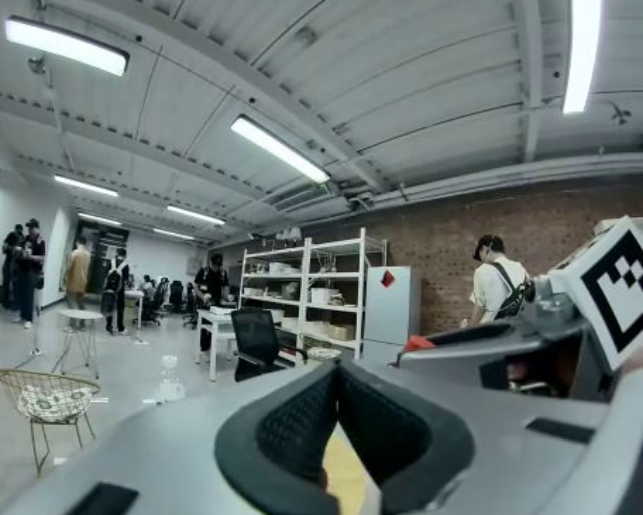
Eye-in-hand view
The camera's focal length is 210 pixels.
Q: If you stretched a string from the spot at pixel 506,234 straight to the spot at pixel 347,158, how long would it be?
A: 2.07 metres
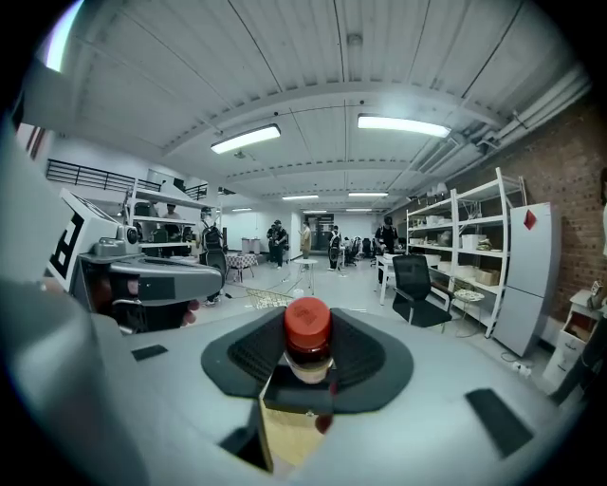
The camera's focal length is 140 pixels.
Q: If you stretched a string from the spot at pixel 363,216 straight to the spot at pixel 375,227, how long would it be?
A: 0.58 metres
